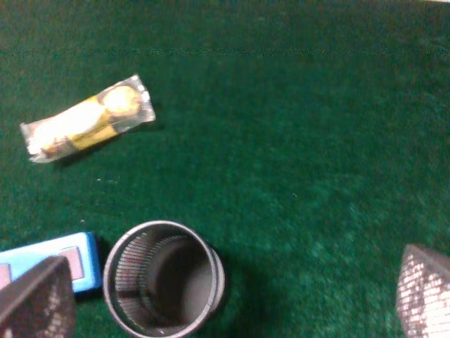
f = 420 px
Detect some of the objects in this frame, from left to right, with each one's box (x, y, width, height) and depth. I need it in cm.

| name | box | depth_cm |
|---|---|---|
| blue whiteboard eraser | [0, 232, 102, 61] | 40.8 |
| clear plastic snack packet | [20, 75, 135, 88] | 44.6 |
| black mesh pen holder | [103, 220, 122, 118] | 40.8 |

